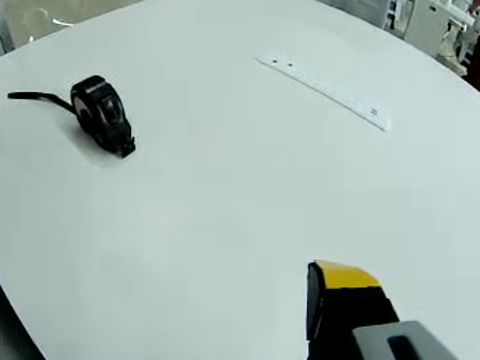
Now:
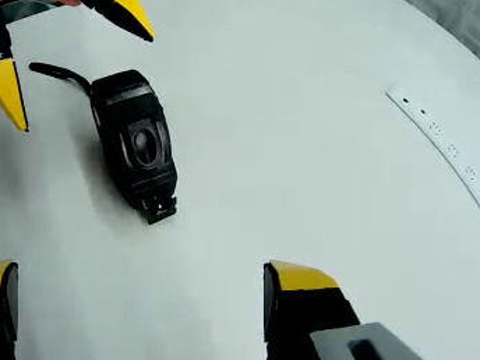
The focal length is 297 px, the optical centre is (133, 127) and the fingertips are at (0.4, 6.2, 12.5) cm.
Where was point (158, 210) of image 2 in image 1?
[125, 146]
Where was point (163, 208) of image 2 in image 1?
[128, 145]
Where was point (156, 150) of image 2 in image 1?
[119, 111]
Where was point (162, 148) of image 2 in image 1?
[121, 111]
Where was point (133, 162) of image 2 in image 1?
[107, 121]
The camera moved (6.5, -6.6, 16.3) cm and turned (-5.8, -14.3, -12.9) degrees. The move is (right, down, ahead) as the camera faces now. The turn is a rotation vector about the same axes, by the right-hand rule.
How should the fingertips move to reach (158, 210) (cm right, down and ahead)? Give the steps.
Same point in image 1: (125, 146)
Lens distortion: small
With the camera's turn undone = (125, 146) rotated by (5.8, 14.3, 12.9) degrees = (199, 122)
Disparity in y = 122 - 210 = -88 px
Pixels from centre = 122 - 127 = -5 px
Depth = (focal length * move down - pixels from centre * move ahead) / disparity = (297 * (-6.6) - (-5) * 16.3) / (-88) = (-1960.2 - (-81.5)) / (-88) = -1878.7 / (-88) = 21.3 cm
Right of the camera = (x - centre x) * depth / focal length = (158 - 133) * 21.3 / 297 = 1.8 cm
Down from the camera = (y - centre y) * depth / focal length = (210 - 127) * 21.3 / 297 = 6.0 cm
From the fingertips = (right, down, depth) - fingertips = (1.8, 6.0, 21.3) - (0.4, 6.2, 12.5) = (1.4, -0.2, 8.8) cm
Between the fingers? no
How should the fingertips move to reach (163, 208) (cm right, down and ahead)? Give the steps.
Same point in image 1: (128, 145)
Lens distortion: small
With the camera's turn undone = (128, 145) rotated by (5.8, 14.3, 12.9) degrees = (202, 122)
Disparity in y = 122 - 208 = -86 px
Pixels from centre = 122 - 127 = -5 px
Depth = (focal length * move down - pixels from centre * move ahead) / disparity = (297 * (-6.6) - (-5) * 16.3) / (-86) = (-1960.2 - (-81.5)) / (-86) = -1878.7 / (-86) = 21.8 cm
Right of the camera ~ 2.3 cm
Down from the camera ~ 6.2 cm
From the fingertips = (right, down, depth) - fingertips = (2.3, 6.2, 21.8) - (0.4, 6.2, 12.5) = (1.9, 0.0, 9.3) cm
Between the fingers? no
